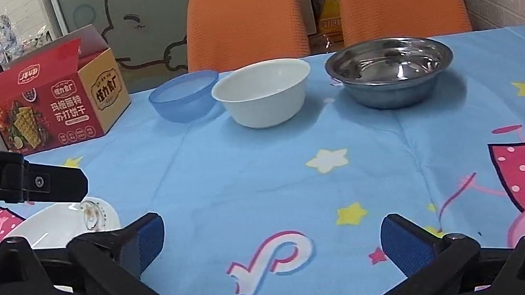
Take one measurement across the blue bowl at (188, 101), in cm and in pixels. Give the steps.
Actual size ≈ 7.6 cm
Edge pixels: (155, 109), (211, 89)
Apparent size = √((211 - 155)² + (109 - 89)²) = 59 px
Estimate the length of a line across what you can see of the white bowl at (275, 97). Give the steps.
Actual size ≈ 8.8 cm
Edge pixels: (224, 106), (305, 83)
Apparent size = √((305 - 224)² + (106 - 83)²) = 84 px
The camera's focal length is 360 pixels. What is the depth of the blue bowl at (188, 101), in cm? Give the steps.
Depth = focal length × actual size / apparent size = 360 × 7.6 / 59 = 46.4 cm
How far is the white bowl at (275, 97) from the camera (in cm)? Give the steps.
Depth = focal length × actual size / apparent size = 360 × 8.8 / 84 = 37.7 cm
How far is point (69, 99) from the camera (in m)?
0.46
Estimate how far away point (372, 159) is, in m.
0.30
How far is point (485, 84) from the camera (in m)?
0.35
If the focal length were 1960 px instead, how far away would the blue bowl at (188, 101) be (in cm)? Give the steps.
Depth = focal length × actual size / apparent size = 1960 × 7.6 / 59 = 252.5 cm
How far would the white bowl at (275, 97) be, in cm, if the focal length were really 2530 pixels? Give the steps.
Depth = focal length × actual size / apparent size = 2530 × 8.8 / 84 = 265.0 cm
